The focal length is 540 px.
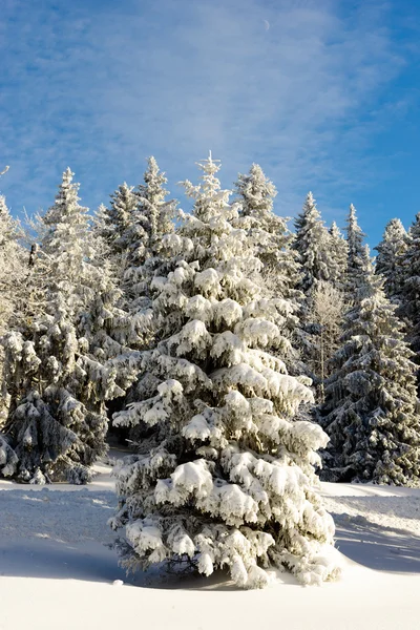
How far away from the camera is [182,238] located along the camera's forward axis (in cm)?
937

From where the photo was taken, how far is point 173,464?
27.5 ft

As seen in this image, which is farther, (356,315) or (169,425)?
(356,315)

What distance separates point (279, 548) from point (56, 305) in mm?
15150

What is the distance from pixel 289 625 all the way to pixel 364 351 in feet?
70.4

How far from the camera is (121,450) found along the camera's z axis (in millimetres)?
28453

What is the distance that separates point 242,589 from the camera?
766 centimetres

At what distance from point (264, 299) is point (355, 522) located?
919 centimetres

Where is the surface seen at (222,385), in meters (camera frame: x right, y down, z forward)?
(0.19, 1.14, 8.70)

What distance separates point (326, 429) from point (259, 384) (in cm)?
1934

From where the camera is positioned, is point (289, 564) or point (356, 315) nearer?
point (289, 564)

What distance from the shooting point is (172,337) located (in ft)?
28.9

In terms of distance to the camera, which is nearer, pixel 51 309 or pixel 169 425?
pixel 169 425

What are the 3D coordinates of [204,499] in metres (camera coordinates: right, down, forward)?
(-0.08, 2.65, 7.77)

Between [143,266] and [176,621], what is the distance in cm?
2075

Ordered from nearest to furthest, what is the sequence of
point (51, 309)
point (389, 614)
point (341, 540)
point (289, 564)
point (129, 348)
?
point (389, 614) < point (289, 564) < point (341, 540) < point (51, 309) < point (129, 348)

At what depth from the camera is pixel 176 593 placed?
7.32 metres

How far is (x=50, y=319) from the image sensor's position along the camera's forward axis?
20.8 metres

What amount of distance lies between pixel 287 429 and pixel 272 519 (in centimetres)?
138

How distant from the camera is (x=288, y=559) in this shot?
818cm

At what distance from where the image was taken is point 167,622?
5992 millimetres

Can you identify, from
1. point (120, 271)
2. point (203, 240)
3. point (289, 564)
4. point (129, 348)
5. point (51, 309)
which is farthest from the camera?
point (120, 271)

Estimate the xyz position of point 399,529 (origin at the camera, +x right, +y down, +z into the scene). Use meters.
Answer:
(5.43, 6.15, 15.47)
